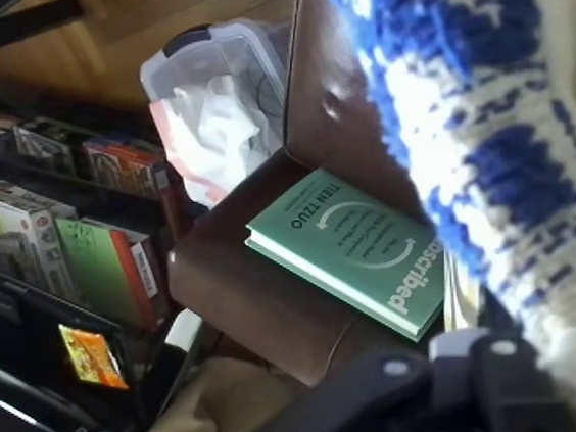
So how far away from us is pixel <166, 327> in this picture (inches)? around 65.4 inches
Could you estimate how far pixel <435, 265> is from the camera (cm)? around 87.4 centimeters
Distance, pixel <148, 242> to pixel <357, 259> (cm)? around 82.5 centimeters
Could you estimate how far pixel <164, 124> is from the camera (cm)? around 131.5 centimeters
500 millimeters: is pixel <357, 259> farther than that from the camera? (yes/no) yes
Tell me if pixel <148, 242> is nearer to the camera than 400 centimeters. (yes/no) yes
